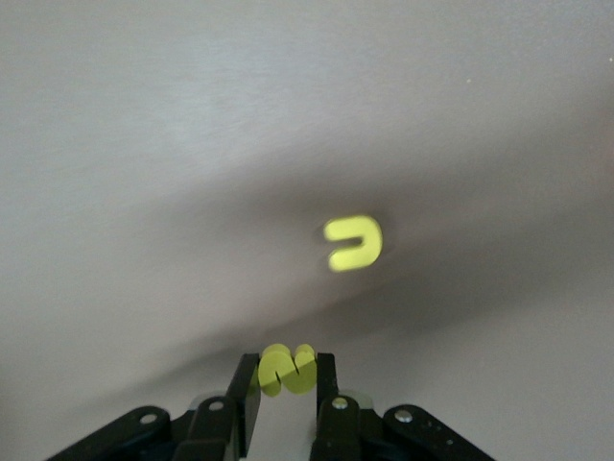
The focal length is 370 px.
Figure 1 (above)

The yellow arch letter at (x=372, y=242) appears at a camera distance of 0.172 m.
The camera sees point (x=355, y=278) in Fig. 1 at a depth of 0.182 m.
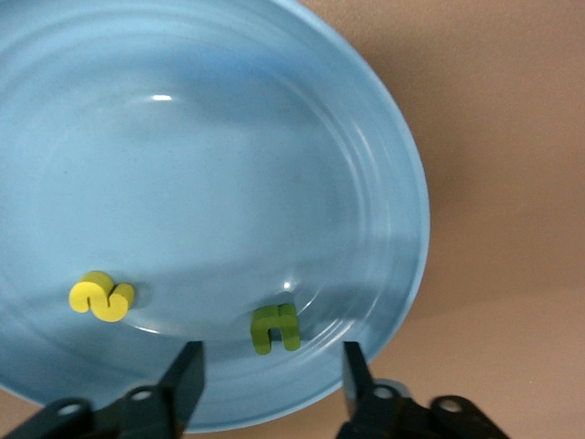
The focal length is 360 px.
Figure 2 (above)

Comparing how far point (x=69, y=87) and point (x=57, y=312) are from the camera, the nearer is point (x=69, y=87).
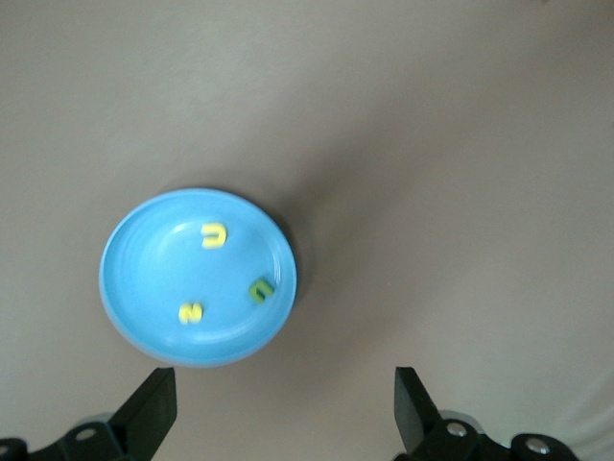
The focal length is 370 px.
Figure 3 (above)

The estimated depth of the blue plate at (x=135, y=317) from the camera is 0.396 m.
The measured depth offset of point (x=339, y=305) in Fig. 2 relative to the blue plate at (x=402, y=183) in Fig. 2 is 0.035 m.
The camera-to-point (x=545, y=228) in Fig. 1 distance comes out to 0.181 m.
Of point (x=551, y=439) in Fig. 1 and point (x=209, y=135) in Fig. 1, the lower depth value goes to point (x=209, y=135) in Fig. 1.
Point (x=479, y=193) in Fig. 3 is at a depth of 0.429 m.
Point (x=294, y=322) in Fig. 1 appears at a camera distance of 0.185 m.
